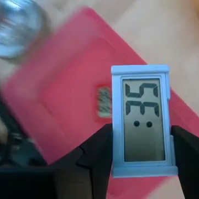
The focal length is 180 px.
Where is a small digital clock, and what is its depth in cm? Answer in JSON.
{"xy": [141, 118], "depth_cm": 10.5}
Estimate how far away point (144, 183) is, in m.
0.274
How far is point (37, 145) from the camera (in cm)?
30.6
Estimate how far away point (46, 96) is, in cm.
32.7
